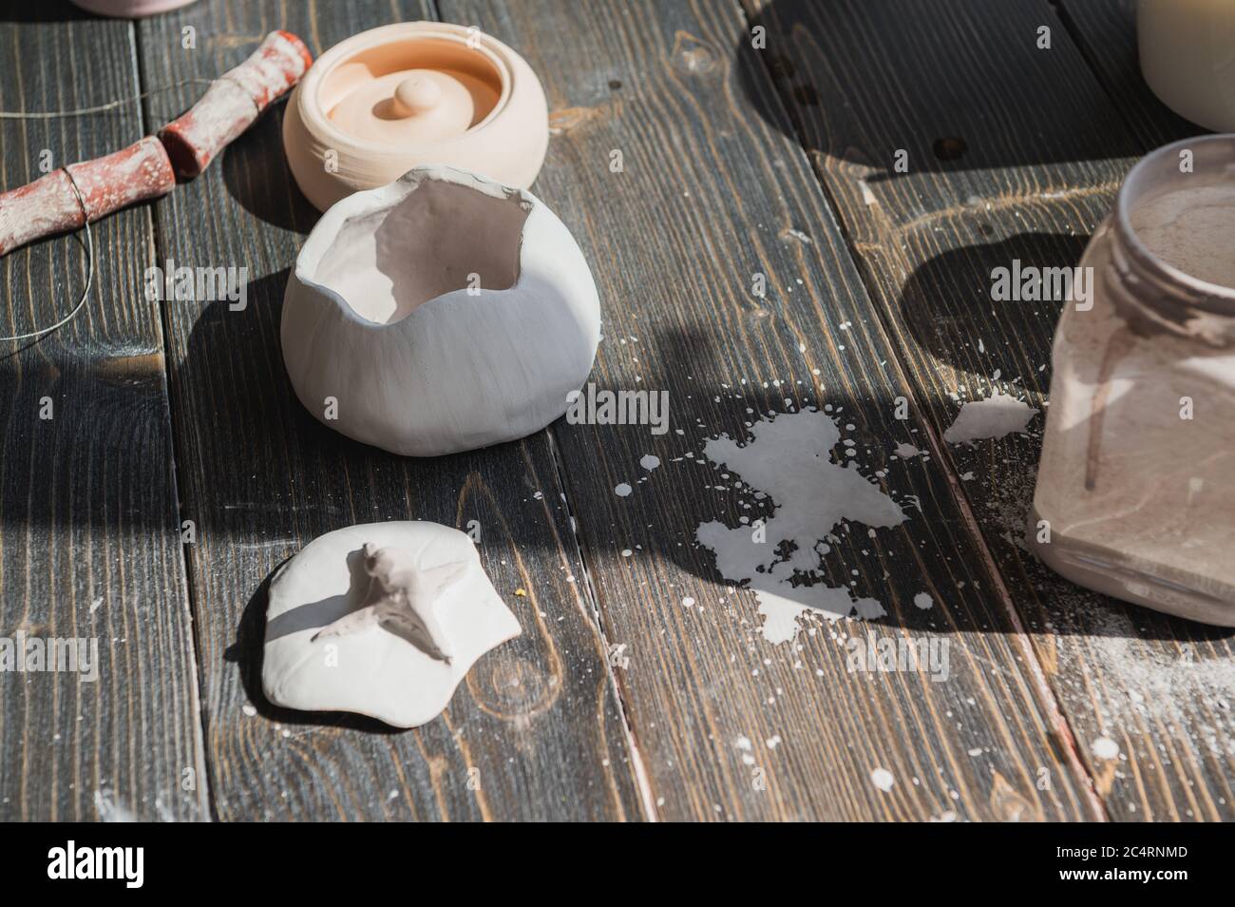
### How far from the camera would you say the beige ceramic pot is?
70.3 cm

### Please report the distance between the lens and the white clay bowl at (x=440, y=314).
60.4 cm

### Please tell me the depth of the spot at (x=669, y=140) as seen from the camera.
75.3 cm

### For this image, determine the depth of the spot at (x=999, y=363).
66.8 cm

### Give me the range from the camera to the spot at (x=597, y=136).
75.5 cm

### what depth is the spot at (x=265, y=746) at
57.5 cm

